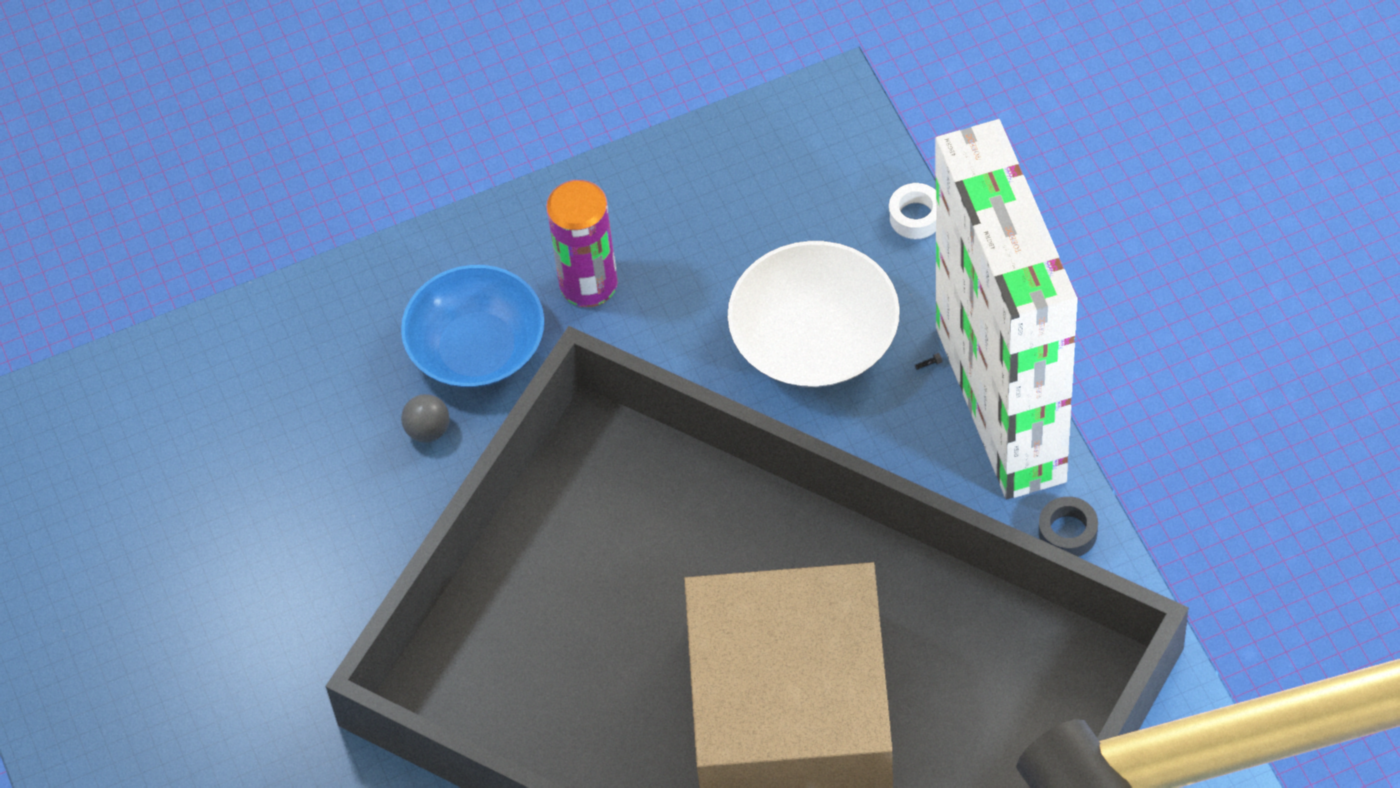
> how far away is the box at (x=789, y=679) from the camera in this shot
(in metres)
3.06 m
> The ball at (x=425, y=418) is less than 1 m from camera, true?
No
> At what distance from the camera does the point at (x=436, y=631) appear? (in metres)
3.20 m
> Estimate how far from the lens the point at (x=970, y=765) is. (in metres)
3.11 m
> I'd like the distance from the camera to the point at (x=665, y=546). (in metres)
3.23 m
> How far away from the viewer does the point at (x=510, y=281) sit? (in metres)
3.35 m
